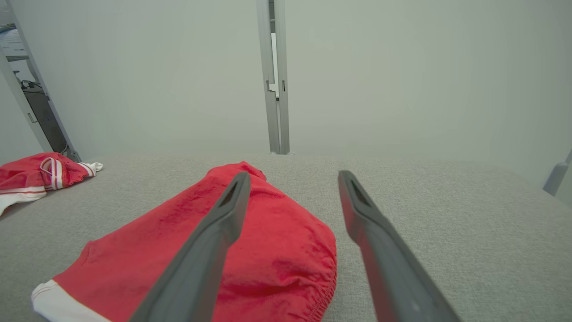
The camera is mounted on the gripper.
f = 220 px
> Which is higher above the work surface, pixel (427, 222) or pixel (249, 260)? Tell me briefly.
It's pixel (249, 260).
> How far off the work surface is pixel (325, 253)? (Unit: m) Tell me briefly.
It's 0.057 metres up.
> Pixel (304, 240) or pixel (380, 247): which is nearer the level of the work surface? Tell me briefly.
It's pixel (304, 240).
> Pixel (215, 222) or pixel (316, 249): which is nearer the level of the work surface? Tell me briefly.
Pixel (316, 249) is lower.
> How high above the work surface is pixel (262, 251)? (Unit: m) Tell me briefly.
It's 0.067 metres up.
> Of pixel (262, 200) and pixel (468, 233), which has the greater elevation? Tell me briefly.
It's pixel (262, 200).
